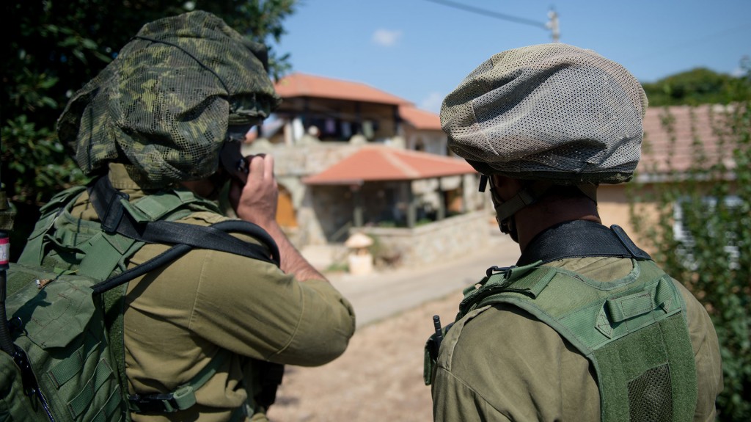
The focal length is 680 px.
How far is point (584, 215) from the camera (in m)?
0.86
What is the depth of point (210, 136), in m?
1.04
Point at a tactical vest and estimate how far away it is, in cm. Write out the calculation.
Location: (113, 258)
Edge pixels: (63, 193), (266, 407)
Span in pixels = √((266 - 63)² + (407 - 193)²) = 295 px
True span ≈ 43.1 cm
Distance = focal length · true span / span in pixels = 680 · 43.1 / 295 = 99.3 cm
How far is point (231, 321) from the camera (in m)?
0.97
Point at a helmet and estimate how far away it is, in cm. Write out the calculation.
Location: (169, 100)
Edge pixels: (76, 150), (266, 51)
Span in pixels = √((266 - 76)² + (150 - 51)²) = 214 px
True span ≈ 33.8 cm
Distance = focal length · true span / span in pixels = 680 · 33.8 / 214 = 107.4 cm
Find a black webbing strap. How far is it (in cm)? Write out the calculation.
Location: (178, 230)
Edge pixels: (92, 204), (279, 255)
Span in pixels = √((279 - 92)² + (255 - 204)²) = 194 px
True span ≈ 28.1 cm
Distance = focal length · true span / span in pixels = 680 · 28.1 / 194 = 98.5 cm
